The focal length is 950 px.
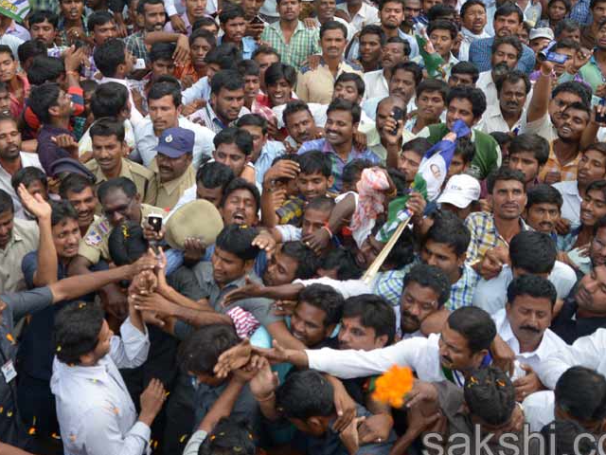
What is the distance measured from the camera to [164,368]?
527 centimetres

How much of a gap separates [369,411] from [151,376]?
143 centimetres

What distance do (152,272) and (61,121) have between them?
2.38 m

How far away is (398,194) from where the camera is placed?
6.00 metres

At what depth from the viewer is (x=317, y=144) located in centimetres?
705

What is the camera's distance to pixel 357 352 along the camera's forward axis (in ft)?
14.6

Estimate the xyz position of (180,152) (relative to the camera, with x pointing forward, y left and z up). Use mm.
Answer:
(6376, 828, 508)

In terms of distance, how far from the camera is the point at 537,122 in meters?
7.95

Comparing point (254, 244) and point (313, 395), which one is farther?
point (254, 244)

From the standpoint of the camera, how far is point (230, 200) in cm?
567

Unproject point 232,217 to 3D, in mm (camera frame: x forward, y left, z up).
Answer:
(5648, 422, 59)

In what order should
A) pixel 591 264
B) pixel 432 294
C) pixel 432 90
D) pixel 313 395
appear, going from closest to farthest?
pixel 313 395 → pixel 432 294 → pixel 591 264 → pixel 432 90

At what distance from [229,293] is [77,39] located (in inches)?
212

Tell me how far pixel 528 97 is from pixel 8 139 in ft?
14.6

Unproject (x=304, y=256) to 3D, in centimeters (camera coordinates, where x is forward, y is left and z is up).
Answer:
(519, -1, -16)

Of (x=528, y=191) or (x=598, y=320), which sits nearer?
(x=598, y=320)

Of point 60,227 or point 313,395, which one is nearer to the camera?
point 313,395

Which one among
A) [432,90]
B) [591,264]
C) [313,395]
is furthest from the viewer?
[432,90]

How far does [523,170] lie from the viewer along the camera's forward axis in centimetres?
677

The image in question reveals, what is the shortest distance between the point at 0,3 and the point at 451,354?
18.4ft

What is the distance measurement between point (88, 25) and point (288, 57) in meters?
1.99

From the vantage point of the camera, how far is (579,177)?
6.90 metres

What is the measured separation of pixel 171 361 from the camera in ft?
17.3
